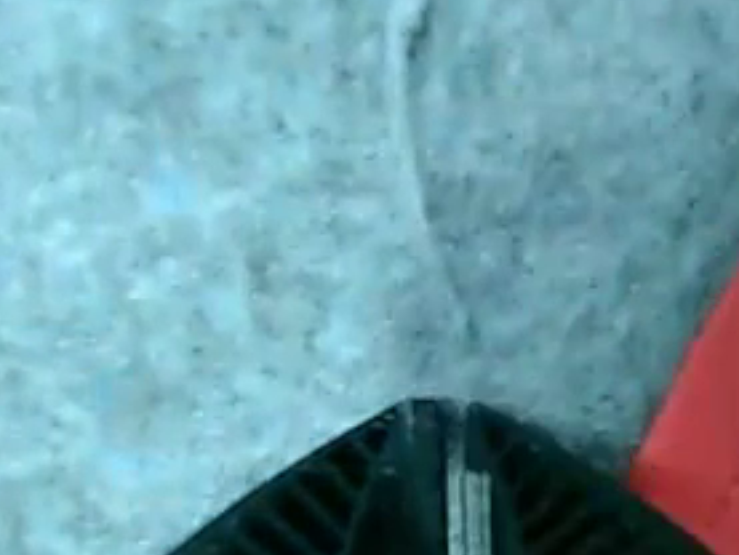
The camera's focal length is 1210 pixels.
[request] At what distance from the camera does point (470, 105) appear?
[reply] 11.2 cm
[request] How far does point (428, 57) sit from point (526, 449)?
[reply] 3.9 cm
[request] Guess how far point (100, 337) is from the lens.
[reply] 12.3 cm
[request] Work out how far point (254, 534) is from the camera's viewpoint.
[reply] 10.8 cm
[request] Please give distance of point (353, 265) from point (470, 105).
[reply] 2.0 cm
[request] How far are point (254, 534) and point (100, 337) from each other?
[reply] 2.8 cm
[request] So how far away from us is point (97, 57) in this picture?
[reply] 11.2 cm
